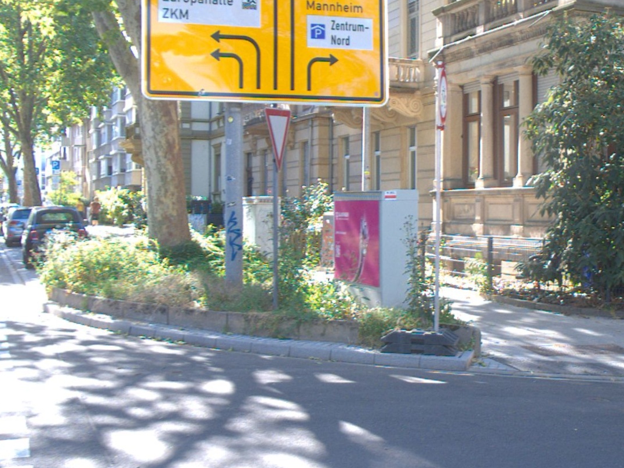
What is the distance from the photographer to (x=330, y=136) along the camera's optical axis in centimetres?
3426

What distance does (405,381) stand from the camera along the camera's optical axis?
8764 millimetres

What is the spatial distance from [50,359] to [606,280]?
760 cm

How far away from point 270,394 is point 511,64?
1120 centimetres

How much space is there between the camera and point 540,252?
1396 cm

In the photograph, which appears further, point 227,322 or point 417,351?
point 227,322

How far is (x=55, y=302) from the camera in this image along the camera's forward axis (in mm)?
15084

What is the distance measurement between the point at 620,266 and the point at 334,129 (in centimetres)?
2194

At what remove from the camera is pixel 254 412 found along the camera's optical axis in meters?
7.21

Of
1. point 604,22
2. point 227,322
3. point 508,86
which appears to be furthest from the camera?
point 508,86

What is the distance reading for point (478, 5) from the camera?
18.8 metres

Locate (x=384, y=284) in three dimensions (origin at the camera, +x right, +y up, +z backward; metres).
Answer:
(0.88, -0.58, -11.42)

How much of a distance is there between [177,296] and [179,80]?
2754mm

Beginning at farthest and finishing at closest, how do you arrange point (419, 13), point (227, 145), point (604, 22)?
point (227, 145) > point (419, 13) > point (604, 22)

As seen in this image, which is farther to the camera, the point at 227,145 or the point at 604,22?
the point at 227,145

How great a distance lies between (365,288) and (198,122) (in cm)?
3820

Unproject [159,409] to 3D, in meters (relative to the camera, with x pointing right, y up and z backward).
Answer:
(-1.16, -1.28, -7.30)

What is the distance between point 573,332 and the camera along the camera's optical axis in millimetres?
11878

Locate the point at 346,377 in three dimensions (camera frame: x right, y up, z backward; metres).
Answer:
(0.34, -1.32, -9.10)

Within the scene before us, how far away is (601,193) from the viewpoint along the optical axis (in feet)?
43.9

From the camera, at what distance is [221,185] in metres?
48.2

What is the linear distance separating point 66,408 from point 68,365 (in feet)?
6.77

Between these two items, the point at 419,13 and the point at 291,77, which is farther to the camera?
the point at 419,13
